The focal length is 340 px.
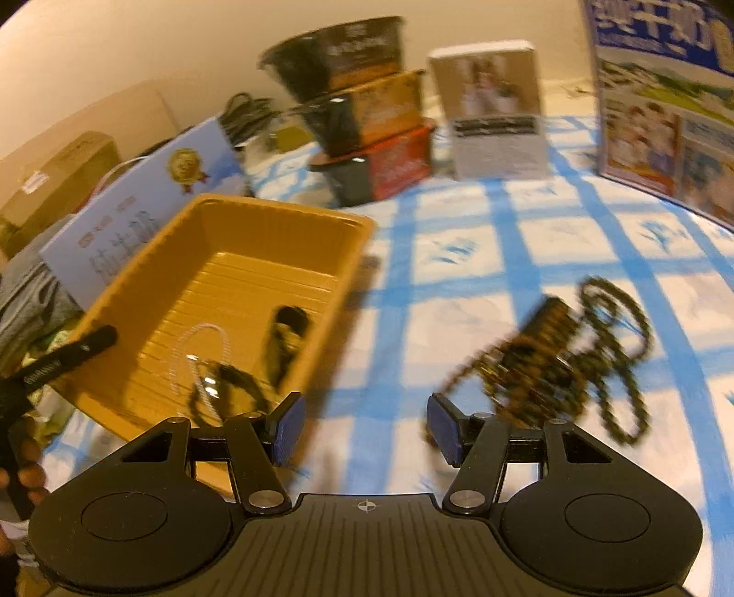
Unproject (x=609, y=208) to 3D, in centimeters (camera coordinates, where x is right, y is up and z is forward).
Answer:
(27.6, 12.3, 30.2)

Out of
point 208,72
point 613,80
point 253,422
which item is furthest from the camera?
point 208,72

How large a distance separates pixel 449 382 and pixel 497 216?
21.9 cm

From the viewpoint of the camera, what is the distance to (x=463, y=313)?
0.27 meters

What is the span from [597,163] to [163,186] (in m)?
0.58

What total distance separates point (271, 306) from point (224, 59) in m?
1.23

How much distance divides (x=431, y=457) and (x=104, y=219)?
1.244ft

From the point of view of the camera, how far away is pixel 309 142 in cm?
82.4

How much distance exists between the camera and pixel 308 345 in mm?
222

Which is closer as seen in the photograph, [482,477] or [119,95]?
[482,477]

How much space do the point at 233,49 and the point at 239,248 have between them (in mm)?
1119

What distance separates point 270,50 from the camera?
29.9 centimetres

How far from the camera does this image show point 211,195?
33.9 centimetres

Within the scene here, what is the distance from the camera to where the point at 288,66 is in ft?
1.04

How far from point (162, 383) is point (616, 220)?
0.48 meters

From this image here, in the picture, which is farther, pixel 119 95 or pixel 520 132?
pixel 119 95

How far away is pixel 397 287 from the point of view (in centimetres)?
31.5

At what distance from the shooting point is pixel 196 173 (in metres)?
0.35

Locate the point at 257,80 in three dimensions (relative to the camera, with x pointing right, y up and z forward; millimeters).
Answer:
(-407, 881, 1008)

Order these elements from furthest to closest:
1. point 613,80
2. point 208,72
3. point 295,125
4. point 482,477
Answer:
point 208,72, point 295,125, point 613,80, point 482,477

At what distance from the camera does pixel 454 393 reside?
0.714ft

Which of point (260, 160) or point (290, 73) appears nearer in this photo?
point (290, 73)

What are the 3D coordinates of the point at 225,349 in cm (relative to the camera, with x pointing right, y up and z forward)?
(-12.5, -2.9, 28.6)
